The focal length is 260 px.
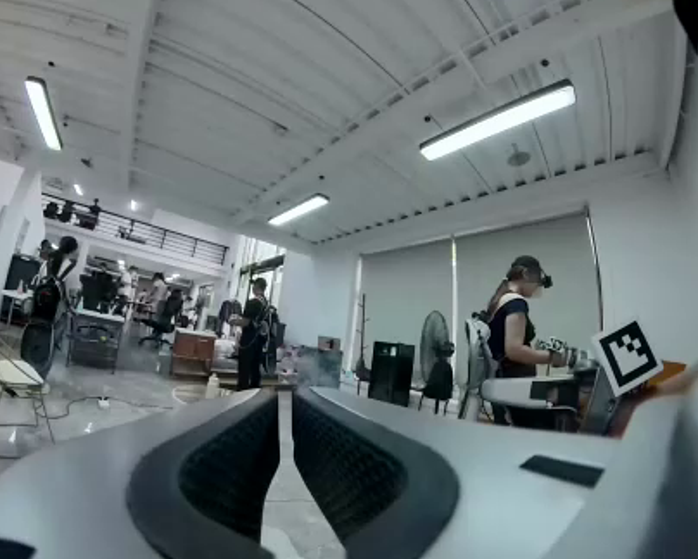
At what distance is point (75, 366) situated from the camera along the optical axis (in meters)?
2.032

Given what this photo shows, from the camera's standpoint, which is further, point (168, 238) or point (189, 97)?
point (168, 238)

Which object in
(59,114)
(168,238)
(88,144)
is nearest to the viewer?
(59,114)

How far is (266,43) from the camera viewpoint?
4.135 ft

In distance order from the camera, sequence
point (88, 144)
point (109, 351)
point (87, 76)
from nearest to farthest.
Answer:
point (87, 76)
point (88, 144)
point (109, 351)

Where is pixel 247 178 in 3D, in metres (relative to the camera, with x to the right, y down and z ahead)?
(-1.225, -1.278, 2.936)

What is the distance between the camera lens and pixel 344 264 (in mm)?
4643

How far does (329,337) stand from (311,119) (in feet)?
11.403

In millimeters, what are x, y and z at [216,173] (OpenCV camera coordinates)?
(-1596, -1337, 2785)

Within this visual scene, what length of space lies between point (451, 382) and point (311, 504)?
2292mm

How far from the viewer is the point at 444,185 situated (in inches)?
116.95

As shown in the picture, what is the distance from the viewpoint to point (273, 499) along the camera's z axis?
4.124ft

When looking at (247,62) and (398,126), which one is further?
(398,126)

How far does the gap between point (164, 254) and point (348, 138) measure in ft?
15.459

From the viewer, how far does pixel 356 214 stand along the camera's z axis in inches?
153.66

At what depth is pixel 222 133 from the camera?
2088 mm

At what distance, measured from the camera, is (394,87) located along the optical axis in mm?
1679

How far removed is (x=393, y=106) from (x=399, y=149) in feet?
1.897

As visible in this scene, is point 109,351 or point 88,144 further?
point 109,351

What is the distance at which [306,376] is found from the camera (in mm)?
4004

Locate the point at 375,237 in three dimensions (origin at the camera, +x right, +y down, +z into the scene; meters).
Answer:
(0.449, -0.685, 4.300)

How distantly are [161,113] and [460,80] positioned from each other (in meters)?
2.475

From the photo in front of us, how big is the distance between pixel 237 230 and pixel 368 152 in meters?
2.726
